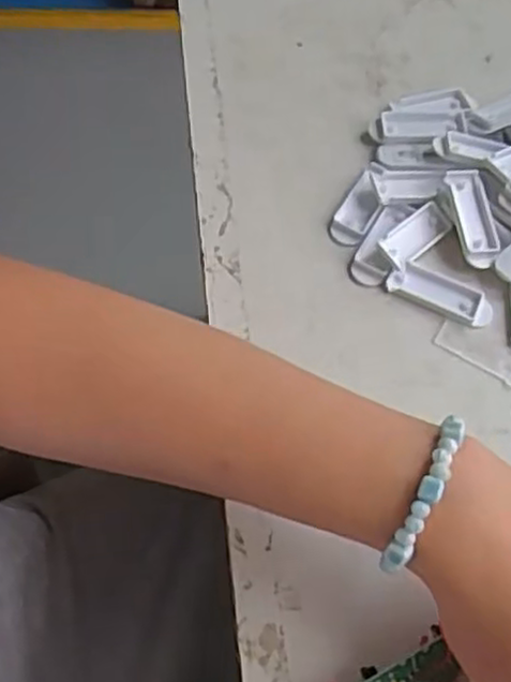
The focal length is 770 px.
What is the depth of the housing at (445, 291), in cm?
41.2
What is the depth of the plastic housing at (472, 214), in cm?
42.6
